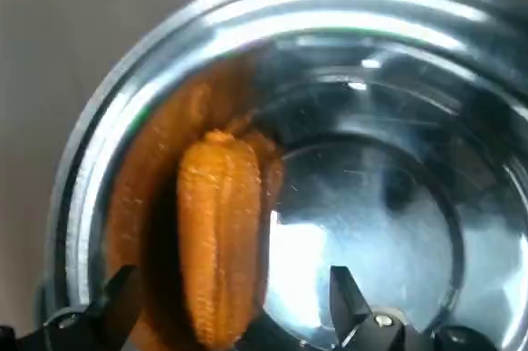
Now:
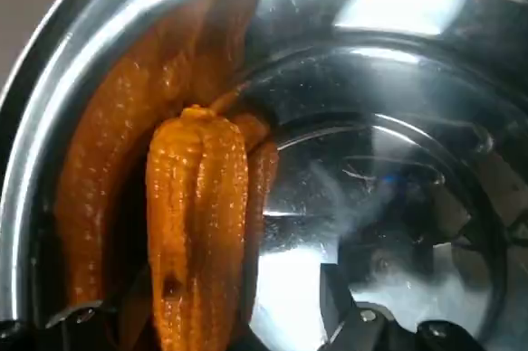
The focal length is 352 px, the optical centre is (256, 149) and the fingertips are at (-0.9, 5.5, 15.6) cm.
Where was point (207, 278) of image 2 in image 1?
[231, 269]
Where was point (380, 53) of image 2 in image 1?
[361, 84]
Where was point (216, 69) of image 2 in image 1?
[231, 100]
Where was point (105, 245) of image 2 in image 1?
[141, 243]
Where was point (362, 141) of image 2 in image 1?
[350, 153]
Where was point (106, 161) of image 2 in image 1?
[144, 177]
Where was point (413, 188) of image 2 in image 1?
[390, 189]
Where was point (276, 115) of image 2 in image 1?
[281, 135]
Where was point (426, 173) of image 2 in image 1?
[399, 176]
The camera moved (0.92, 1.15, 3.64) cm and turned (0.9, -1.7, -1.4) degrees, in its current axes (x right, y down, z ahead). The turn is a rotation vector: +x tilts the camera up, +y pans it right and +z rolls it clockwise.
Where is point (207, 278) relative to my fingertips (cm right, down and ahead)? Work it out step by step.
Match in image 1: (231, 269)
Lens distortion: small
Without the rotation = (231, 269) rotated by (-0.9, 1.7, 1.4) degrees = (238, 274)
Shift in x = 238 - 207 = 31 px
Pixels from centre = 238 - 256 = -18 px
Depth = (focal length × move right - pixels from centre × move ahead) / shift = (352 × 0.92 - (-18) × 3.64) / 31 = (323.84 - (-65.52)) / 31 = 389.36 / 31 = 12.6 cm
Right of the camera = (x - centre x) × depth / focal length = (207 - 256) × 12.6 / 352 = -1.8 cm
Down from the camera = (y - centre y) × depth / focal length = (278 - 149) × 12.6 / 352 = 4.6 cm
Offset = (right, down, depth) - fingertips = (-1.8, 4.6, 12.6) - (-0.9, 5.5, 15.6) = (-0.9, -0.9, -3.0) cm
Is that point where the fingertips would close? maybe
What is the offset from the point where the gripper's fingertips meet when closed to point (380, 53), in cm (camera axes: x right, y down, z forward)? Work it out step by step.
Match in image 1: (361, 84)
Lens distortion: small
Without the rotation = (361, 84) rotated by (-0.9, 1.7, 1.4) degrees = (374, 92)
Shift in y = 92 - 53 = 39 px
Pixels from centre = 92 - 149 = -57 px
Depth = (focal length × move down - pixels from centre × move ahead) / shift = (352 × 1.15 - (-57) × 3.64) / 39 = (404.8 - (-207.48)) / 39 = 612.28 / 39 = 15.7 cm
Right of the camera = (x - centre x) × depth / focal length = (380 - 256) × 15.7 / 352 = 5.5 cm
Down from the camera = (y - centre y) × depth / focal length = (53 - 149) × 15.7 / 352 = -4.3 cm
Offset = (right, down, depth) - fingertips = (5.5, -4.3, 15.7) - (-0.9, 5.5, 15.6) = (6.4, -9.8, 0.1) cm
Is that point where the fingertips would close? no
